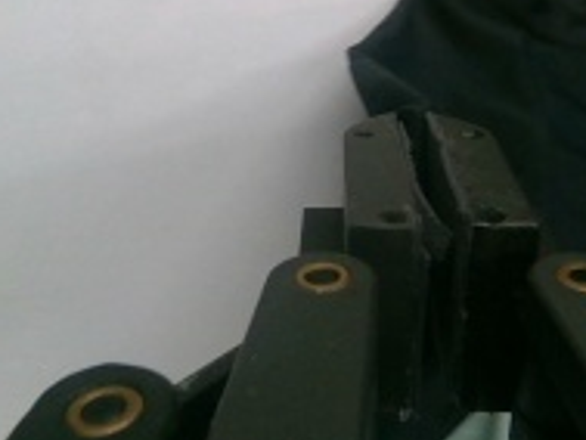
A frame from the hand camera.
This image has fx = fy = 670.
Input: Tell me which of the surface at (x=57, y=360) and the surface at (x=277, y=181) is more distant from the lens.
Output: surface at (x=277, y=181)
Input: Give me the range from the camera to the surface at (x=426, y=144). Measure in millimetres. Number only.
Output: 115
Input: The surface at (x=314, y=233) and the surface at (x=199, y=299): which of them is farther from the lens?
Output: surface at (x=199, y=299)
Input: Find the distance between the surface at (x=100, y=258) and the camera. Measure in millimetres. Number only.
Output: 179
Input: For this image, determine the depth of the surface at (x=358, y=348). Measure in millimetres. Number only.
Output: 63
Input: Calculate the distance from the surface at (x=314, y=233) to the surface at (x=100, y=258). Measure in millimetres. Number only.
Output: 101
